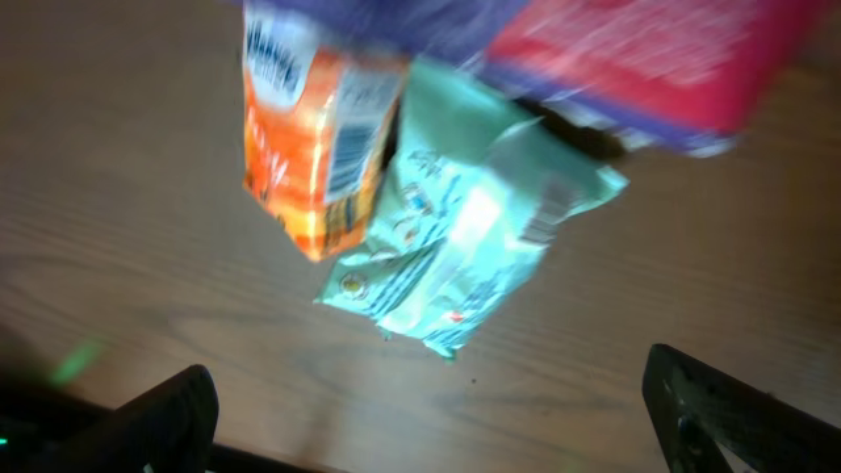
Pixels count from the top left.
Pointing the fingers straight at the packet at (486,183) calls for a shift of 2.2 cm right and 3.0 cm up.
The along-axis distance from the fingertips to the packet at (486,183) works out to 5.9 cm.
